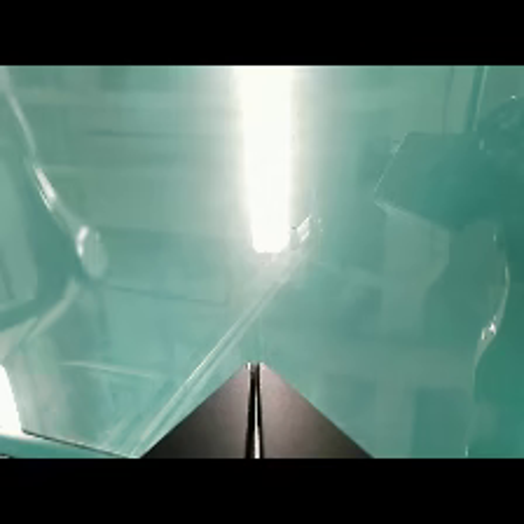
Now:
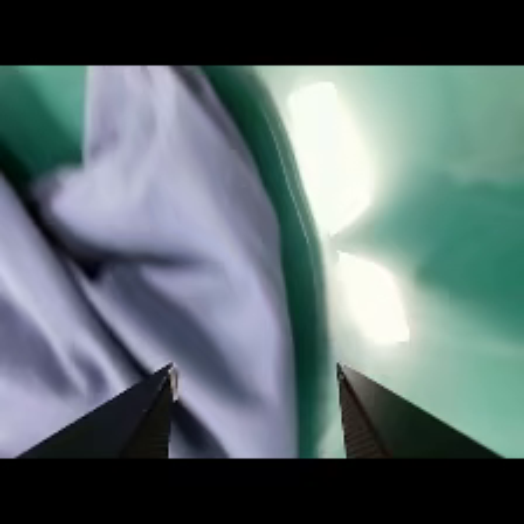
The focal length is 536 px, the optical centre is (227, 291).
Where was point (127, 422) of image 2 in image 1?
on the gripper
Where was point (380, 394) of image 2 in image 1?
on the gripper
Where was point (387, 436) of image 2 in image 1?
on the gripper
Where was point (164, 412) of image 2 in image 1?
on the gripper
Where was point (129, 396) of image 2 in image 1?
on the gripper
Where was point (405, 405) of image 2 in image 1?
on the gripper
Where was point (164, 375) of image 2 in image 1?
on the gripper
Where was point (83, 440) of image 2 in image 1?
on the gripper
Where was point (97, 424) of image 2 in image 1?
on the gripper
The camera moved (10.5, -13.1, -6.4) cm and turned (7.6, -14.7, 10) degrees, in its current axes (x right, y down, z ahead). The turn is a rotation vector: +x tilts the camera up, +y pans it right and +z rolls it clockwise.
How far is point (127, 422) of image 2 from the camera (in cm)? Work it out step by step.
In image 1: it moves with the camera, so can't triangulate
Estimated depth ≈ 14.9 cm
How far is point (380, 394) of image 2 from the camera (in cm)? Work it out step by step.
In image 1: it moves with the camera, so can't triangulate
Estimated depth ≈ 16.5 cm
